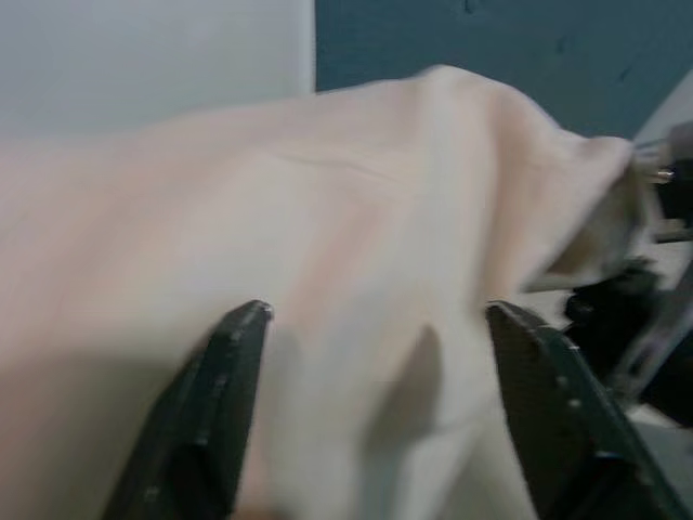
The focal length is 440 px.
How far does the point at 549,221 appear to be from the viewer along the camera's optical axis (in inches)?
5.80

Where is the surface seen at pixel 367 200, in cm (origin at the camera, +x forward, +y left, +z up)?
(13.0, -0.5, 1.7)

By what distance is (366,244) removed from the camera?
124 millimetres

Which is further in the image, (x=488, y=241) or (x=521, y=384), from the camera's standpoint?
(x=488, y=241)

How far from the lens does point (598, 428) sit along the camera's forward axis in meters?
0.069

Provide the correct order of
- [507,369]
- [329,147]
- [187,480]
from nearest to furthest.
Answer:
[187,480], [507,369], [329,147]

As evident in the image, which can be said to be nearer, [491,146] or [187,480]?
[187,480]

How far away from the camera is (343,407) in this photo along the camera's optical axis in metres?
0.118

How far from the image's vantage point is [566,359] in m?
0.082

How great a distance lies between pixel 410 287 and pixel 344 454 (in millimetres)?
49

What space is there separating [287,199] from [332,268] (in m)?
0.023

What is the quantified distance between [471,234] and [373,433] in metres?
0.070

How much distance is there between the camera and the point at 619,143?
0.169m

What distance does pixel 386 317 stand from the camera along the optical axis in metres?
0.123

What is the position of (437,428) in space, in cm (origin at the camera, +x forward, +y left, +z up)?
(13.6, -2.7, -5.2)

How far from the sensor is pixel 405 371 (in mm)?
127

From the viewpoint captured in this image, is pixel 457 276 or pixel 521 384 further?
pixel 457 276

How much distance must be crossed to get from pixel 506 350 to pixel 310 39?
0.379m

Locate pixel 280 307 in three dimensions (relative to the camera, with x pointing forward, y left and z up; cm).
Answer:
(11.2, 1.8, -1.2)

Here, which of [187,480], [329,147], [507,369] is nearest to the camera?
[187,480]

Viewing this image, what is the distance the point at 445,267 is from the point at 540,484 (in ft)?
0.225

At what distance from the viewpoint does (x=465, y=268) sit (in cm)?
13.9

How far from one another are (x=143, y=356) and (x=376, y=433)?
6.7 centimetres
